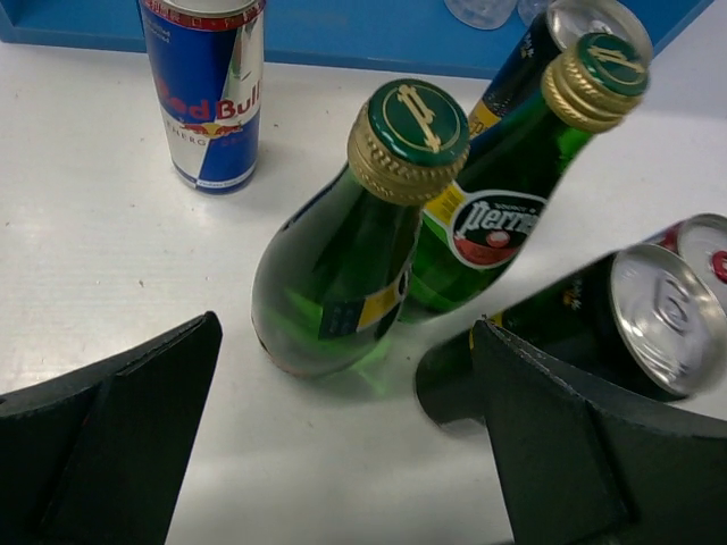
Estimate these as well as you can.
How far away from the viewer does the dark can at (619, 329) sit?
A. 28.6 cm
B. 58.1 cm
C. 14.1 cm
C
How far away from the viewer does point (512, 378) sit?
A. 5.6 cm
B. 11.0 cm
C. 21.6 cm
B
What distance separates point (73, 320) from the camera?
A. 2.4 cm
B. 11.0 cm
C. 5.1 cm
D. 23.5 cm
D
